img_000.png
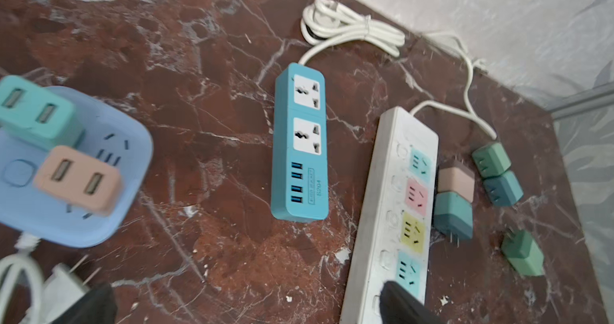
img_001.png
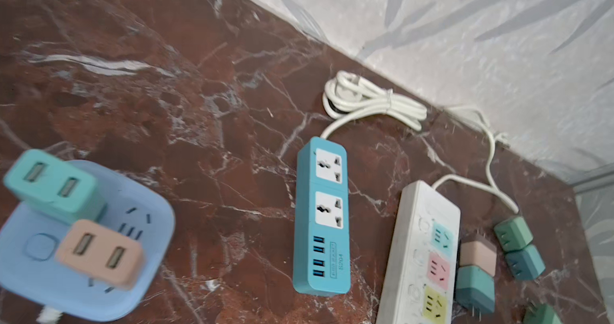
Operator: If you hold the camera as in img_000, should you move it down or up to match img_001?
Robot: up
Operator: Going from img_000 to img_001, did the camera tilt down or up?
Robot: up
